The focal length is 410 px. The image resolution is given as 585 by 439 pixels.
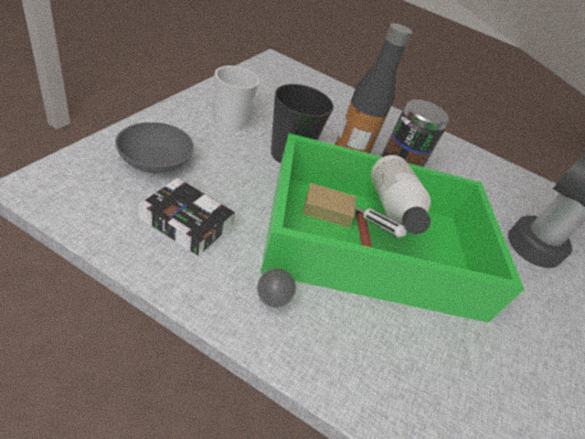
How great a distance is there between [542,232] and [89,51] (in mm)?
2321

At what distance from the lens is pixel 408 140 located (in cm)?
62.7

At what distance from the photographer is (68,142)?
5.404ft

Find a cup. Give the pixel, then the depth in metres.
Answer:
(297, 121), 0.588 metres

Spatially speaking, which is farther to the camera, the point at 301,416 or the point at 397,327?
the point at 397,327

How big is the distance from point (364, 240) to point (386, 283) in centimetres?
8.4

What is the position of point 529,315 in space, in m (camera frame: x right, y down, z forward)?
(0.319, 0.130, 0.550)

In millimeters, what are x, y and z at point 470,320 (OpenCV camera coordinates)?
(226, 128, 520)

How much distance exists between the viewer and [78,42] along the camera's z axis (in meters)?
2.215

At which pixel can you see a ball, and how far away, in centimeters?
(276, 287), 43.7 centimeters

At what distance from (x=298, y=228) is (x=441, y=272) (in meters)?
0.193

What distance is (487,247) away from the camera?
546mm

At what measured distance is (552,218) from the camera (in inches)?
23.45

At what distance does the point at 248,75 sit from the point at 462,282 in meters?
0.456

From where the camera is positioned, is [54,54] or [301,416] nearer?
[301,416]

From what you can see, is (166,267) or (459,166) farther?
(459,166)

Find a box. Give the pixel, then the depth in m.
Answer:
(186, 216), 0.497 m

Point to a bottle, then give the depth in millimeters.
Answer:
(374, 94), 578 millimeters

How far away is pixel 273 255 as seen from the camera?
470 mm

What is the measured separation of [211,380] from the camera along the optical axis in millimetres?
1117

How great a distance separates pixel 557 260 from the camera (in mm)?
610
